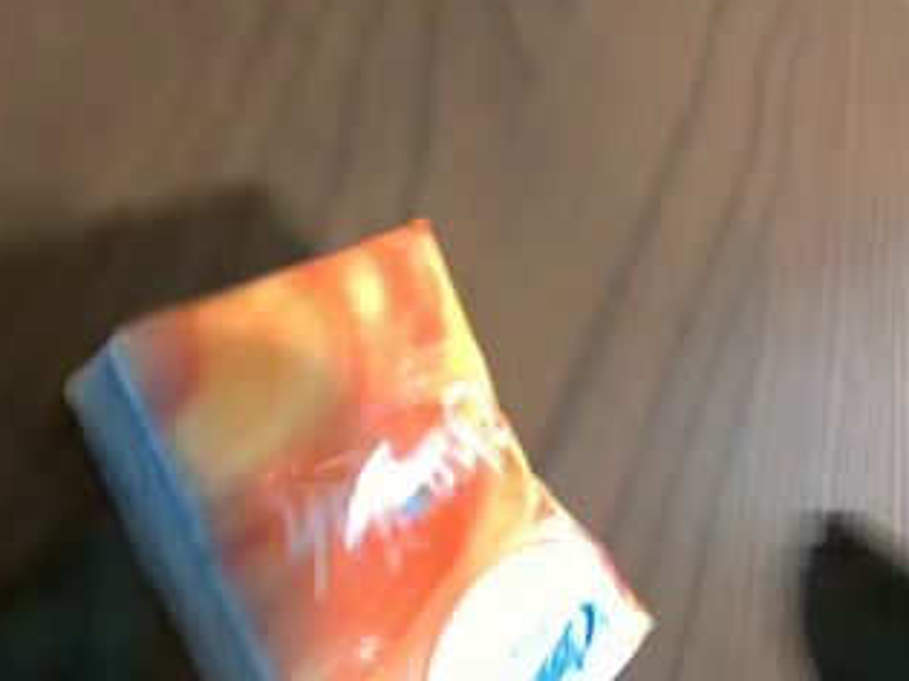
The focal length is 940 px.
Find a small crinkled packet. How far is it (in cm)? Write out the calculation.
Location: (405, 610)
Edges: (180, 622), (515, 441)
Size in pixels = √((515 − 180)² + (622 − 441)²) = 381 px
Real size ≈ 4.9 cm
Depth = focal length × real size / size in pixels = 940 × 4.9 / 381 = 12.1 cm
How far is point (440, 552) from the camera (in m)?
0.118
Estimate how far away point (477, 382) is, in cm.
13.3
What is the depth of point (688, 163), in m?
0.264
